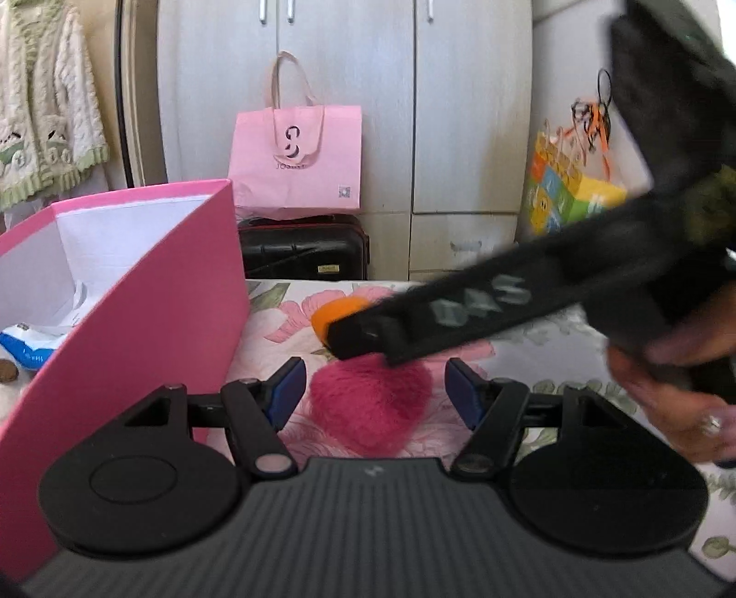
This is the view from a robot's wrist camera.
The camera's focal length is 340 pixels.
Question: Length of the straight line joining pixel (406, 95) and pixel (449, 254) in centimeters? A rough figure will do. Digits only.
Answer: 49

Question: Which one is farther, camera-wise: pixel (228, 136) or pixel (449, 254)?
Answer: pixel (449, 254)

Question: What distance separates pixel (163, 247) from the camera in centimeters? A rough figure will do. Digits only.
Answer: 13

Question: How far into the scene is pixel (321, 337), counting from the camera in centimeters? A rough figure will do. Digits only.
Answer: 23

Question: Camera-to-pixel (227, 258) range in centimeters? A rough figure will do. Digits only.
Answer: 21

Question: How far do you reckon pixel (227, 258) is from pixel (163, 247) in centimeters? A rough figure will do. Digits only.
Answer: 8

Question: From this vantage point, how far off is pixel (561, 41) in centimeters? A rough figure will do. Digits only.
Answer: 62

